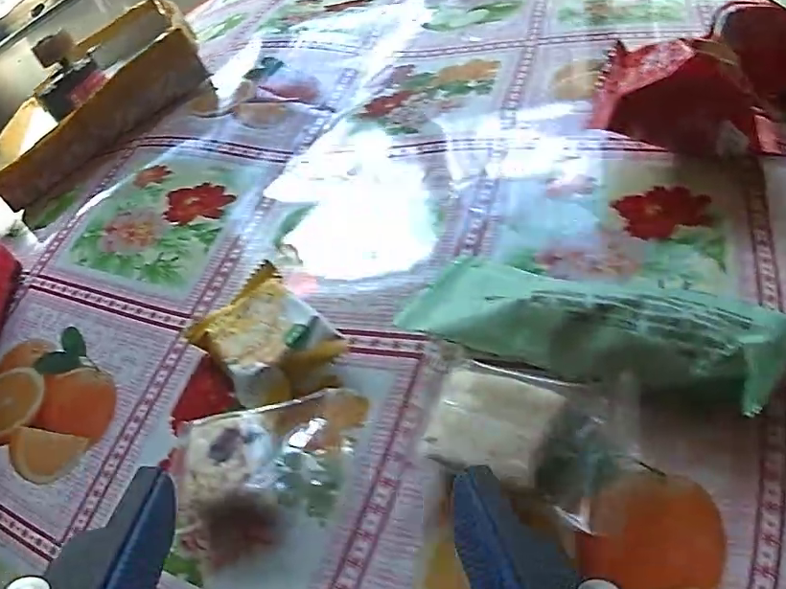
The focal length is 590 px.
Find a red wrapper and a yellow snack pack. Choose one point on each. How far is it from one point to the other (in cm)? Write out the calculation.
Red wrapper: pixel (681, 96), depth ≈ 18.8 cm
Yellow snack pack: pixel (276, 351), depth ≈ 22.4 cm
Difference in the image plane ≈ 19.0 cm
Depth difference = 22.4 - 18.8 = 3.6 cm
Distance = √(difference in the image plane² + depth difference²) = √(19.0² + 3.6²) = 19.3 cm
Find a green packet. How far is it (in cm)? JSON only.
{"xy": [574, 328], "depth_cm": 16.7}
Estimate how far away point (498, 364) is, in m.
0.194
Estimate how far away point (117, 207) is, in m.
0.341
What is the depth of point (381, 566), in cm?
16.9
